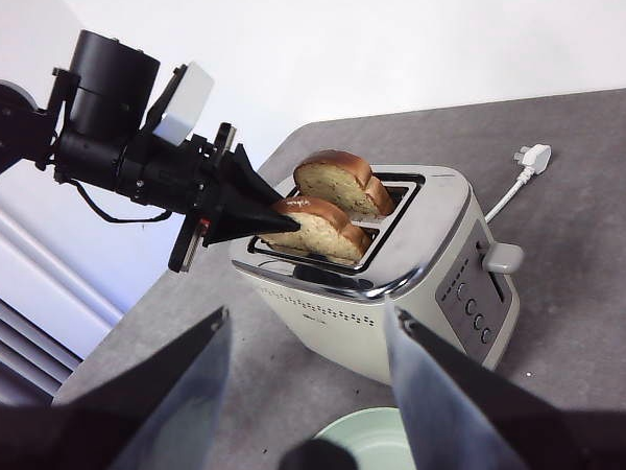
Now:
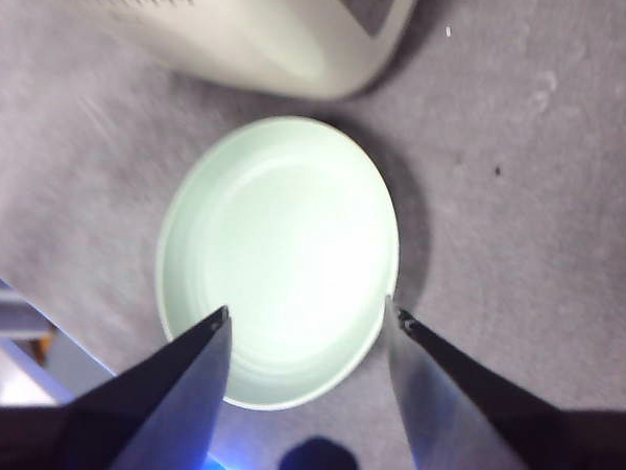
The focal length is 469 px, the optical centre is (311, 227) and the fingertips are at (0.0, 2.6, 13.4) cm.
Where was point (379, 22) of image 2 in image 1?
[481, 358]
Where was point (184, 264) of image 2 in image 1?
out of view
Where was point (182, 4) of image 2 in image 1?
[363, 324]
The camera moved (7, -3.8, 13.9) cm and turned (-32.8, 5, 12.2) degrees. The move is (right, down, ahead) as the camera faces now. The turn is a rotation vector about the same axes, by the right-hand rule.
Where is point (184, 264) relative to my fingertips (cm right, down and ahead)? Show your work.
Match in image 1: out of view, so can't triangulate
Depth by eye: about 37.8 cm
Right of the camera = (x - centre x) * depth / focal length = (184 - 311) * 37.8 / 469 = -10.2 cm
Down from the camera = (y - centre y) * depth / focal length = (264 - 227) * 37.8 / 469 = 3.0 cm
Offset = (right, down, depth) - fingertips = (-10.2, 3.0, 37.8) - (0.0, 2.6, 13.4) = (-10.2, 0.4, 24.4) cm
Between the fingers? no
